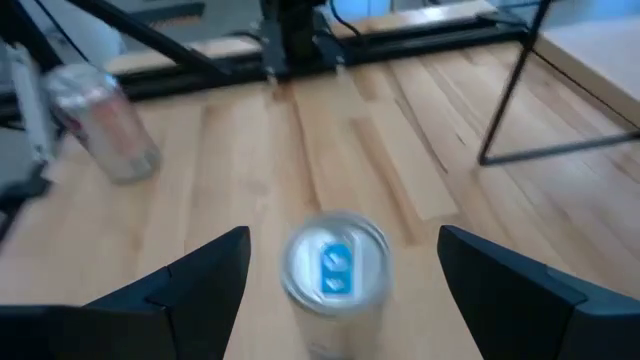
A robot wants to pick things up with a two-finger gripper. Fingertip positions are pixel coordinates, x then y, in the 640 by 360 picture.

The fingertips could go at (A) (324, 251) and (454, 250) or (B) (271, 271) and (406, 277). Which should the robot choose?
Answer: B

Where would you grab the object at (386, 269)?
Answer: [[268, 290], [406, 281]]

